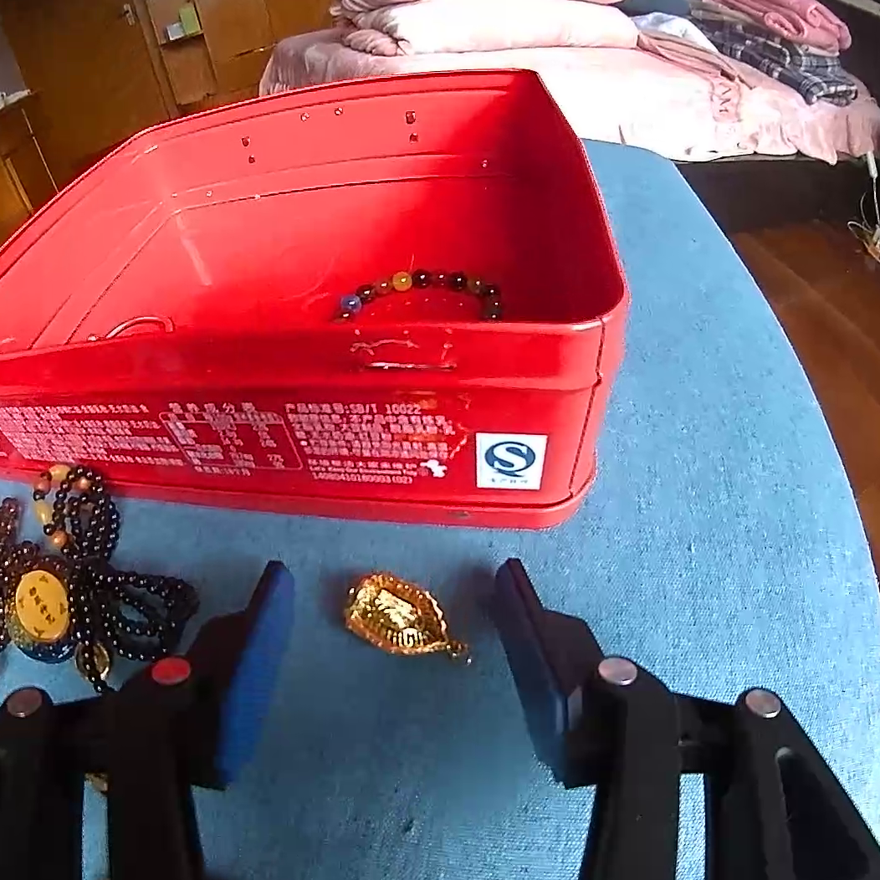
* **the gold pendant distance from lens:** 4.5 inches.
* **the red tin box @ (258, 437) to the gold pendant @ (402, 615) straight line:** 2.1 inches.
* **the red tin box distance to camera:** 4.6 inches.
